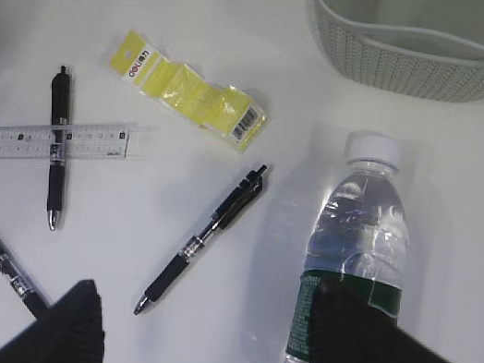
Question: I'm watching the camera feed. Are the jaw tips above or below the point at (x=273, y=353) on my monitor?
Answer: Above.

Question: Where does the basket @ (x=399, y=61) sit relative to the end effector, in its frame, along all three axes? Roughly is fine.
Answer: Right 126 mm; up 32 mm; forward 189 mm.

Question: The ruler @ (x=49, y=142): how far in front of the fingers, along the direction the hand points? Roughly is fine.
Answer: About 274 mm.

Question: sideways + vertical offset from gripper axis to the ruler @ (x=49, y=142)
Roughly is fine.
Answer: Left 125 mm; down 45 mm.

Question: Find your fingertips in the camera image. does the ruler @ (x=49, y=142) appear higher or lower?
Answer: Higher.

